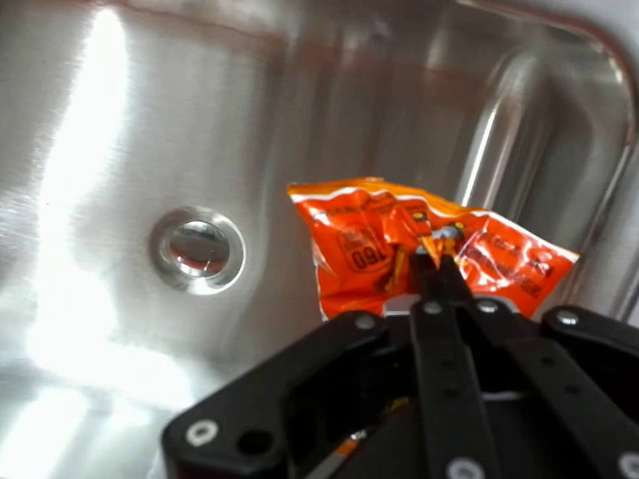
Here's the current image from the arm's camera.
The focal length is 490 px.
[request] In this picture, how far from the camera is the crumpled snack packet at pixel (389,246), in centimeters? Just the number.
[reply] 16.8
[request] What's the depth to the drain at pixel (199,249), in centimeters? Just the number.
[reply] 35.4
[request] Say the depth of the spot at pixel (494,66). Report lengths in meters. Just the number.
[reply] 0.284
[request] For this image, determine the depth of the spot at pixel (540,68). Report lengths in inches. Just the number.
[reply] 10.3
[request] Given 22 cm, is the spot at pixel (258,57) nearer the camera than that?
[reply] No.
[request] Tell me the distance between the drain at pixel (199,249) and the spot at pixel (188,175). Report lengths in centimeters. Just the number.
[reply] 5.3
